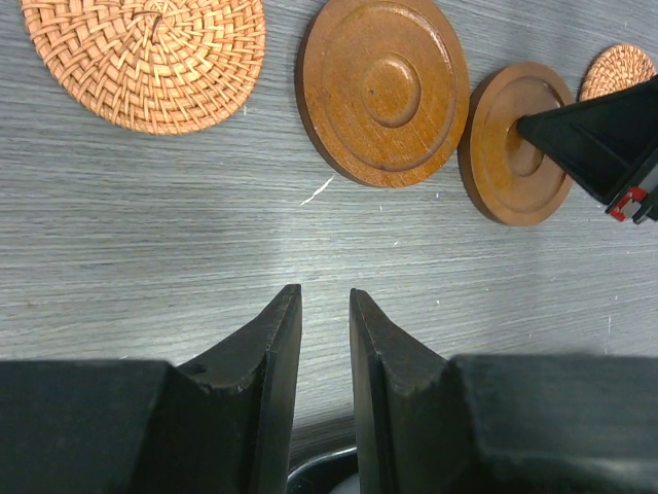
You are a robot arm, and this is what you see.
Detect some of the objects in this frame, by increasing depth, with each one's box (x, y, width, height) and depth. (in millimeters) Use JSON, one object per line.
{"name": "round wooden coaster", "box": [22, 0, 243, 134], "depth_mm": 172}
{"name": "round wooden coaster", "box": [296, 0, 173, 187], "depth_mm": 222}
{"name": "round wooden coaster", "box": [459, 63, 114, 163], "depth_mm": 268}

